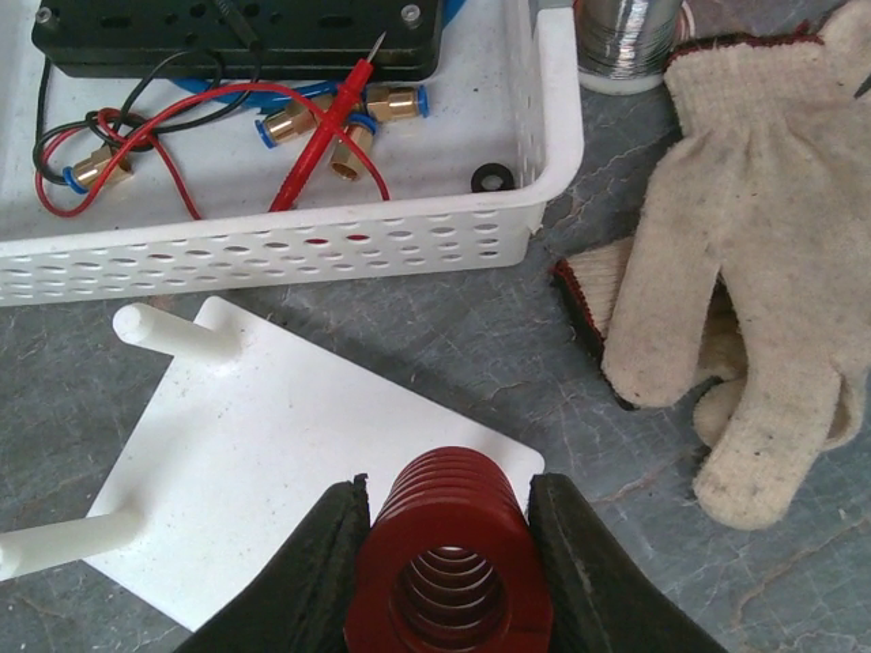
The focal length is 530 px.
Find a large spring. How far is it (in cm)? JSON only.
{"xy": [449, 567], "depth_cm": 9.8}
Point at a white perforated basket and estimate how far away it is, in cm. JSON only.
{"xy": [504, 89], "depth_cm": 24.6}
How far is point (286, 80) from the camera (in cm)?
25.8
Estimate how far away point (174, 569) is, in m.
0.21
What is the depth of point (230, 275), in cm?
21.8
